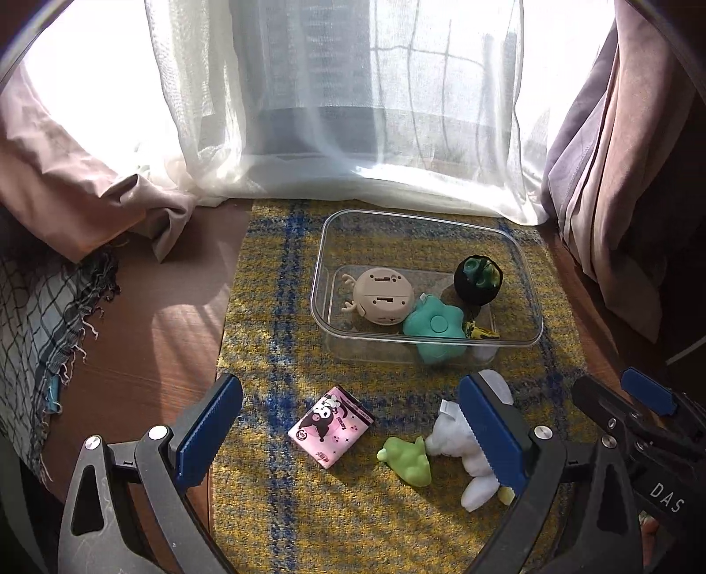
Q1. Give an estimate of the distance between the beige round toy at pixel (x=382, y=298) and the black-green ball at pixel (x=478, y=281).
A1. 4.9 in

Q2. whether the point at (x=297, y=266) is farther from the viewer than the green frog at pixel (x=407, y=459)
A2. yes

Q3. please estimate depth for the wooden floor at pixel (x=146, y=335)
A3. 11.7 in

Q4. Compute the depth of the teal flower at pixel (x=434, y=329) in camera coordinates.
A4. 11.1 in

Q5. If I'm looking through this camera, how far away is the pink packet at pixel (x=331, y=426)?
A5. 9.4 in

Q6. Okay, the white plush at pixel (x=459, y=437) versus the mat at pixel (x=274, y=282): which one's closer to the camera?
A6. the white plush

Q7. In this picture, how far from the camera is the point at (x=192, y=201)?
A7. 14.2 in

